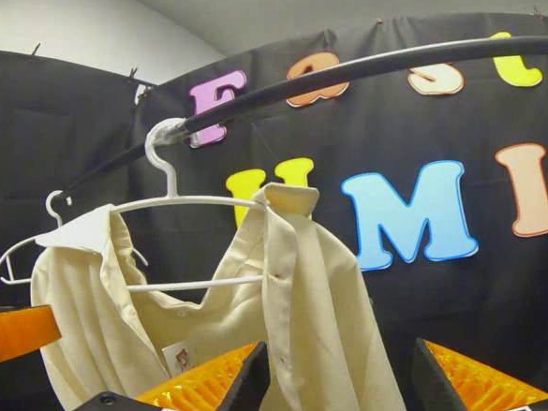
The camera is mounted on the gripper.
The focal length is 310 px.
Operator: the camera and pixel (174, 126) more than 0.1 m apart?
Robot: Yes
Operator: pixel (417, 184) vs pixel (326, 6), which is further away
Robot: pixel (326, 6)
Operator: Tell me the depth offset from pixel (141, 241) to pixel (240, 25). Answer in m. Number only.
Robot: 0.751
